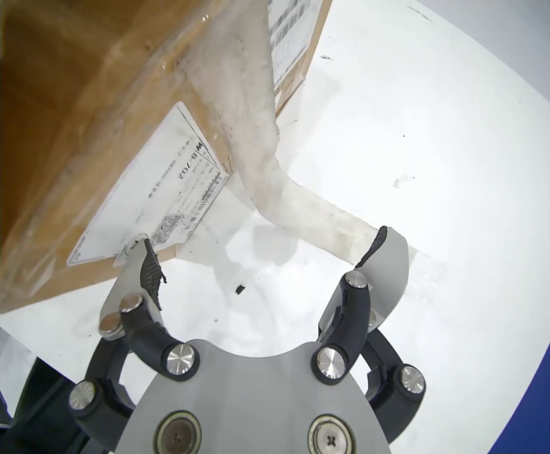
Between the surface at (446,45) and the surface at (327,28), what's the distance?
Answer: 63.1cm
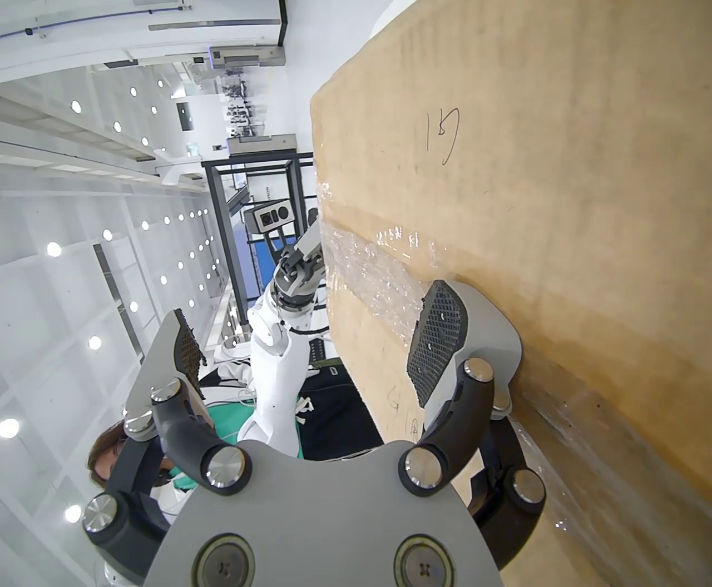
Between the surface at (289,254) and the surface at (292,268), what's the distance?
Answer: 1.7cm
